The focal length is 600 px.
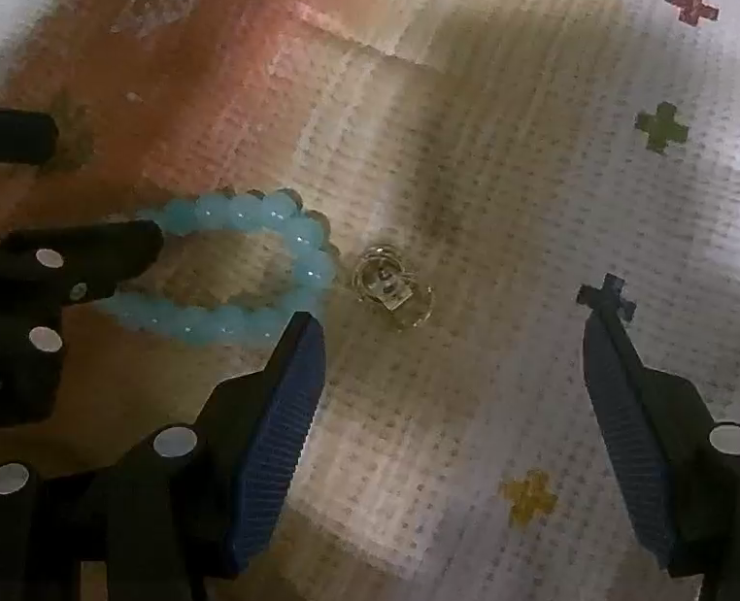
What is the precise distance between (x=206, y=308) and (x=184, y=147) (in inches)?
2.12

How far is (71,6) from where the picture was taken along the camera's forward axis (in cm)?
20.3

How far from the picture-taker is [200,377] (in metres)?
0.167

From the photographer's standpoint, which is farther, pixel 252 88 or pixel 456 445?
pixel 252 88

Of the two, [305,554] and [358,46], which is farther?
[358,46]

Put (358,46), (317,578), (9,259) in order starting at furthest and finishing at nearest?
(358,46)
(317,578)
(9,259)

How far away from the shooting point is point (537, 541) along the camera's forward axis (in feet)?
0.472

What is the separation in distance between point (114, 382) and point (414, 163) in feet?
0.369

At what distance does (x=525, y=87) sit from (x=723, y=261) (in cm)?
8.0

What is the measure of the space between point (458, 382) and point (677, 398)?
0.075m

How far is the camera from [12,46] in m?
0.203

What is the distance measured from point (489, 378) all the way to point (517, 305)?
0.83 inches

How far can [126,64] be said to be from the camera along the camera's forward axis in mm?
193

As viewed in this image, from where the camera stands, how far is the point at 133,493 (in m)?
0.075

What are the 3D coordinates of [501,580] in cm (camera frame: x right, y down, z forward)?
(3.1, 7.5, 14.3)

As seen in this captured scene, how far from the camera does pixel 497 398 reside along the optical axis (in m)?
0.154

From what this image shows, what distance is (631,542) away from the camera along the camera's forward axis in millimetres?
138

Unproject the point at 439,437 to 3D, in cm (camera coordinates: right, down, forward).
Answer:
(1.7, 3.6, 15.4)

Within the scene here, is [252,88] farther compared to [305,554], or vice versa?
[252,88]

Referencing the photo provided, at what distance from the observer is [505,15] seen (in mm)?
177

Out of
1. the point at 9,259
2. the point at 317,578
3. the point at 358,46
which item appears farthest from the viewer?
the point at 358,46

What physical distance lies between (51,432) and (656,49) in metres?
0.231

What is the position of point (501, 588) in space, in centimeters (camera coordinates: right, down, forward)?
(3.1, 7.8, 14.3)
